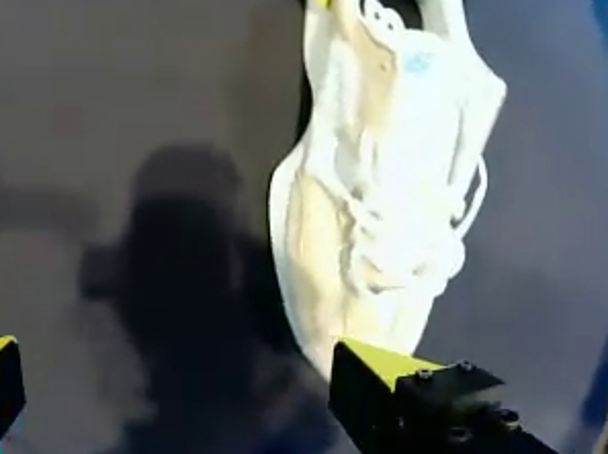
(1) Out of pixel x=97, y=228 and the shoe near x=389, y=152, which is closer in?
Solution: The shoe near x=389, y=152.
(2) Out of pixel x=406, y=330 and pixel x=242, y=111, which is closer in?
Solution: Pixel x=406, y=330.
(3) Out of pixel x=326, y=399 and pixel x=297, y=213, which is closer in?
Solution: Pixel x=297, y=213.
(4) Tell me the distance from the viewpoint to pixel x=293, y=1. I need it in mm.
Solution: 301 millimetres.
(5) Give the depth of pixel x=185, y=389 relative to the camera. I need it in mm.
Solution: 272 millimetres.
